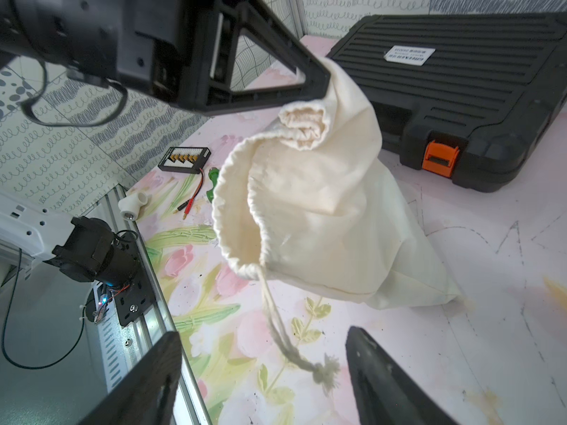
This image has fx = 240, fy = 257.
[request] camera to the frayed knot at pixel (325,370) distance pls
[reply] Around 290mm
[request] If you measured from the camera, would pixel (117,29) or the soil bag at pixel (311,206) be closer?
[reply] Pixel (117,29)
[request] Of pixel (67,85) and pixel (106,112), which lies nearer to the camera?
[reply] Pixel (67,85)
[request] Along the viewing direction, how far away is pixel (464,311)?
[reply] Around 293mm
[request] i need the depth for pixel (73,246)
[reply] Around 346mm
[request] I need the actual distance from the frayed knot at pixel (325,370) to pixel (393,106), not the on-screen one.
[reply] Around 360mm
